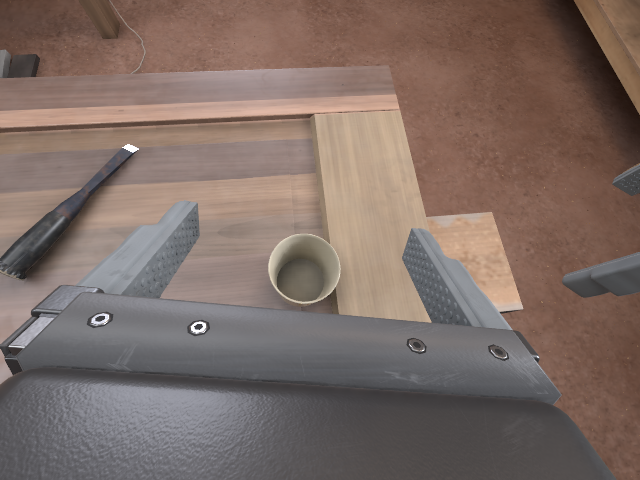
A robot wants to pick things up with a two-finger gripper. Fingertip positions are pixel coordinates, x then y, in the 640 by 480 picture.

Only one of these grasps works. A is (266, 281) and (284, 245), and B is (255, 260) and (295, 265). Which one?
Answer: B

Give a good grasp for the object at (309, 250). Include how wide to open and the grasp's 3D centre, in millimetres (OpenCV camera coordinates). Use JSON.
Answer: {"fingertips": [[317, 274], [345, 274]], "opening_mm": 38, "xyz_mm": [16, 46, 417]}

